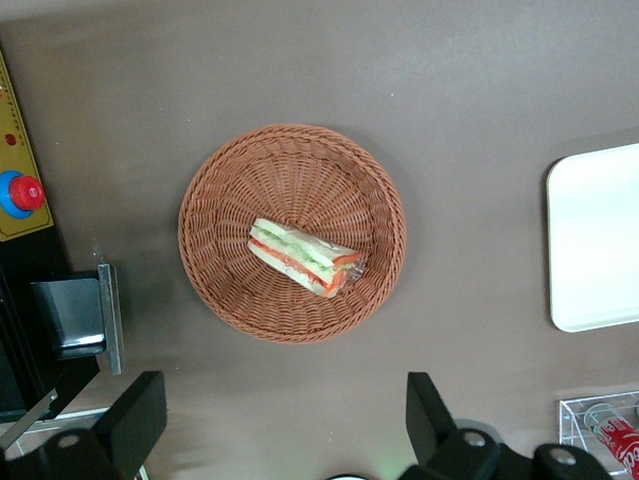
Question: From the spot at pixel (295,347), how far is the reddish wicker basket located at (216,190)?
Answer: It's about 269 millimetres.

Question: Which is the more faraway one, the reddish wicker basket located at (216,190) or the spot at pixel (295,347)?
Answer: It's the spot at pixel (295,347).

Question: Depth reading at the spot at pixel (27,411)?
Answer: 467 millimetres from the camera.

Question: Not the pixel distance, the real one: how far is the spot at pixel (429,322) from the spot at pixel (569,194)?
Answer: About 265 millimetres, straight-line.

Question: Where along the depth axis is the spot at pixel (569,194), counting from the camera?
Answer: The depth is 563 millimetres.

